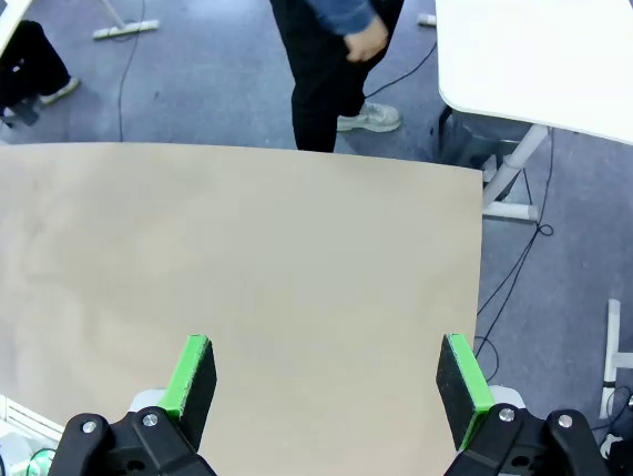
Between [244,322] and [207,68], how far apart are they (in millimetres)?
1633

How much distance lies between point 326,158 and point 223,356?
0.382 meters

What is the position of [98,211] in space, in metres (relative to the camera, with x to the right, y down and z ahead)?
(-0.439, -0.055, 0.728)

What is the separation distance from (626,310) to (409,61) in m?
1.499

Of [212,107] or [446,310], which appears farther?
[212,107]

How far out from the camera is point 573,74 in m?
0.697

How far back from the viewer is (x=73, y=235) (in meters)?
0.723

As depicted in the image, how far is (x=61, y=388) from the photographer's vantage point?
2.129 feet

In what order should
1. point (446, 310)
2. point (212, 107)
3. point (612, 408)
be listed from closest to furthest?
1. point (446, 310)
2. point (612, 408)
3. point (212, 107)

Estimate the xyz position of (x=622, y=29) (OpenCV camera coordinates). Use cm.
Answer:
(79.0, -54.1, 71.7)

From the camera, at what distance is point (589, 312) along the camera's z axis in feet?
4.514

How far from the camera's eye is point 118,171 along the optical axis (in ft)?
2.444

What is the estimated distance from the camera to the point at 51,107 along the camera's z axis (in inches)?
78.04

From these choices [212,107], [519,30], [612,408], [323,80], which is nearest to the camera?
[519,30]

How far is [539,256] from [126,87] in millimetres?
2171

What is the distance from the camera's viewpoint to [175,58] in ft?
6.274

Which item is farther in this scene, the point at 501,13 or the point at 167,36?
the point at 167,36

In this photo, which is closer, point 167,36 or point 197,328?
point 197,328

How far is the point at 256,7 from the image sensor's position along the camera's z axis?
6.334ft

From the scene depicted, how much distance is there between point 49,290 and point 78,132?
5.160 ft

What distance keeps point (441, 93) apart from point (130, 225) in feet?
2.118

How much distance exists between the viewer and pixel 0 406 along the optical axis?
31.33 inches

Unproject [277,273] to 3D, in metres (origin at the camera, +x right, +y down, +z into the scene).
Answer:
(-0.064, 0.058, 0.658)
